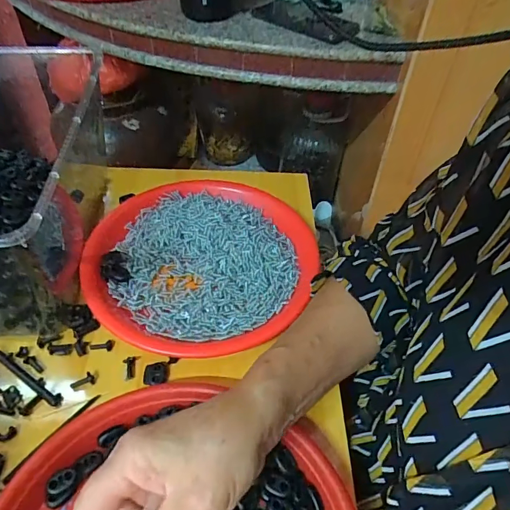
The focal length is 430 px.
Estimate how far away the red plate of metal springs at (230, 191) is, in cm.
43.4
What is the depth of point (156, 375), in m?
0.361
